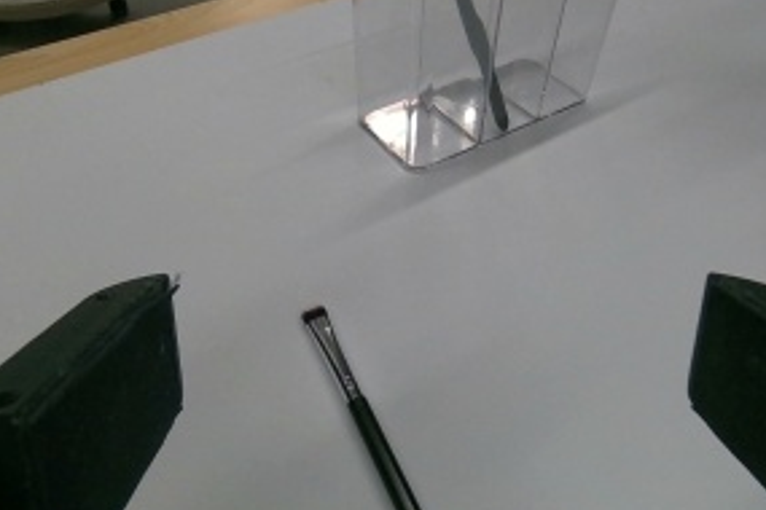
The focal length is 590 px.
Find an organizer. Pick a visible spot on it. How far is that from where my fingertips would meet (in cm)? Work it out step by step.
Where the fingertips would meet: pixel (424, 303), depth ≈ 11.4 cm
Organizer: pixel (482, 17), depth ≈ 25.3 cm
Ahead = object depth − fingertip depth = 25.3 − 11.4 = 13.9 cm
Right of the fingertips ≈ 3.7 cm
Down from the fingertips ≈ -11.6 cm
Straight-line distance = √(ahead² + right² + down²) = √(13.9² + 3.7² + (-11.6)²) = 18.5 cm
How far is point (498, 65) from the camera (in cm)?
27.9
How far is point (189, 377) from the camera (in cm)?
22.2
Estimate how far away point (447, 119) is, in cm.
28.5
